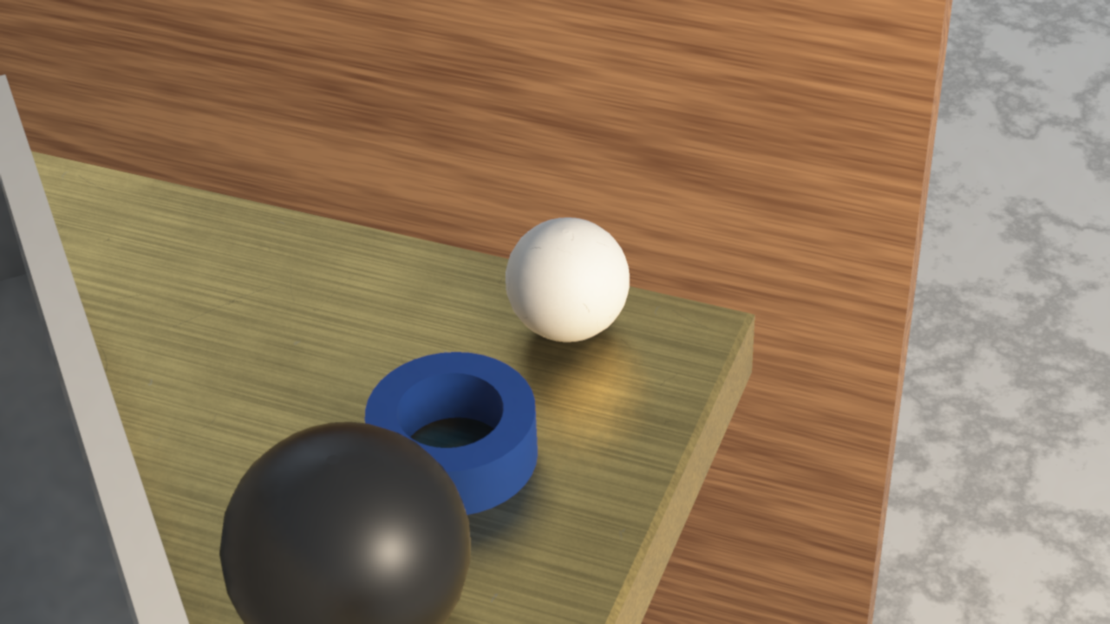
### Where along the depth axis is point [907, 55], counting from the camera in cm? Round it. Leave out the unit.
85

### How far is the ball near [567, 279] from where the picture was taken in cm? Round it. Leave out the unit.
58

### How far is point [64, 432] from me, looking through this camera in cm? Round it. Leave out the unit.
58

